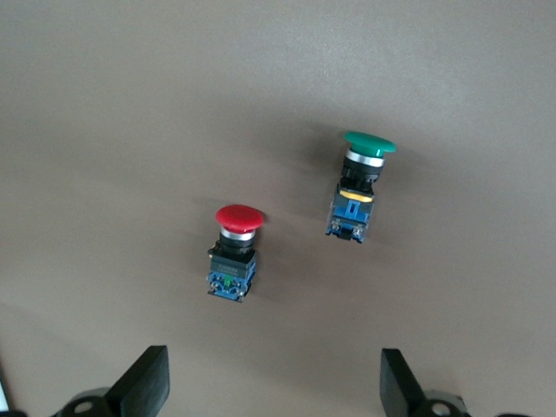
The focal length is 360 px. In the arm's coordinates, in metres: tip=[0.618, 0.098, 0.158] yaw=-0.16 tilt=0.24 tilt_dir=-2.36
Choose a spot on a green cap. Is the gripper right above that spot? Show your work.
Green cap: pixel (369, 145)
Spot straight below the gripper: (313, 237)
Error right in the picture ≈ 0.042 m
Error up in the picture ≈ 0.083 m
Picture right, in the arm's axes = (cos(yaw), sin(yaw)) = (cos(-0.16), sin(-0.16)) = (0.987, -0.159)
Picture up, in the arm's axes = (-sin(yaw), cos(yaw)) = (0.159, 0.987)
Move = error right · picture right + error up · picture up = 0.042 · (0.987, -0.159) + 0.083 · (0.159, 0.987) = (0.055, 0.075) m
Target = tip + move = (0.618, 0.098) + (0.055, 0.075) = (0.673, 0.173) m
Length of the move = √(0.055² + 0.075²) = 0.093 m
Lined up (within 0.02 m)? 0.093 ≥ 0.02, so no
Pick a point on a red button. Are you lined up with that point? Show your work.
Red button: pixel (238, 219)
Spot straight below the gripper: (313, 237)
Error right in the picture ≈ -0.059 m
Error up in the picture ≈ 0.023 m
Picture right, in the arm's axes = (cos(yaw), sin(yaw)) = (cos(-0.16), sin(-0.16)) = (0.987, -0.159)
Picture up, in the arm's axes = (-sin(yaw), cos(yaw)) = (0.159, 0.987)
Move = error right · picture right + error up · picture up = -0.059 · (0.987, -0.159) + 0.023 · (0.159, 0.987) = (-0.055, 0.032) m
Target = tip + move = (0.618, 0.098) + (-0.055, 0.032) = (0.563, 0.130) m
Length of the move = √((-0.055)² + 0.032²) = 0.064 m
Lined up (within 0.02 m)? 0.064 ≥ 0.02, so no
